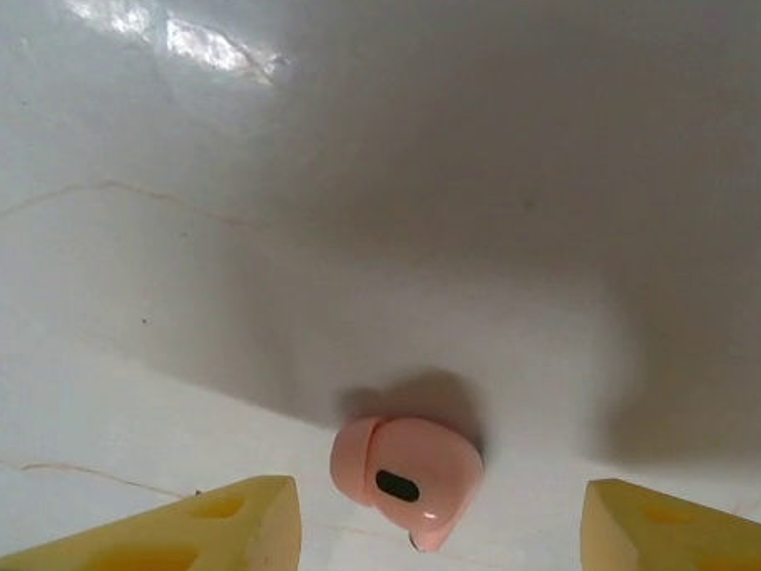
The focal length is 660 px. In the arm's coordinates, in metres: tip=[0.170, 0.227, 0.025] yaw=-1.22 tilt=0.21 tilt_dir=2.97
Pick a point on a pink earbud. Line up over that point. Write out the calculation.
Pink earbud: pixel (413, 469)
Where the gripper would land: (440, 508)
Gap right in the image ≈ -0.004 m
Gap up in the image ≈ 0.006 m
Image right, in the arm's axes = (cos(yaw), sin(yaw)) = (cos(-1.22), sin(-1.22)) = (0.344, -0.939)
Image up, in the arm's axes = (-sin(yaw), cos(yaw)) = (0.939, 0.344)
Move = gap right × image right + gap up × image up = -0.004 × (0.344, -0.939) + 0.006 × (0.939, 0.344) = (0.004, 0.006) m
Goal = tip + move = (0.170, 0.227) + (0.004, 0.006) = (0.174, 0.233) m
Distance to move = √(0.004² + 0.006²) = 0.007 m
Lined up before the move (within 0.02 m)? 0.007 < 0.02, so yes
